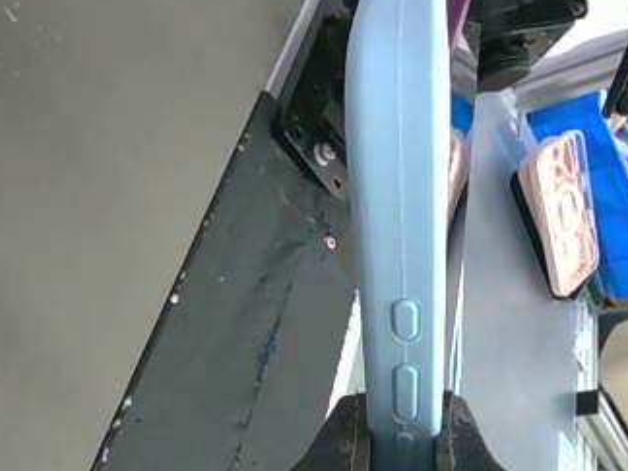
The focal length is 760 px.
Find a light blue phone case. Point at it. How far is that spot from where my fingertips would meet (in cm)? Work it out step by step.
Where the fingertips would meet: at (406, 415), depth ≈ 14.9 cm
Light blue phone case: at (398, 82), depth ≈ 8.9 cm
Forward = object depth - fingertip depth = 8.9 - 14.9 = -6.0 cm
Right of the fingertips ≈ -0.1 cm
Down from the fingertips ≈ -4.7 cm
Total distance = sqrt(forward^2 + right^2 + down^2) = sqrt((-6.0)^2 + (-0.1)^2 + (-4.7)^2) = 7.6 cm
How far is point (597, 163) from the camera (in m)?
0.896
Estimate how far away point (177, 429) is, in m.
0.317
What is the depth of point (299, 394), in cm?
39.2
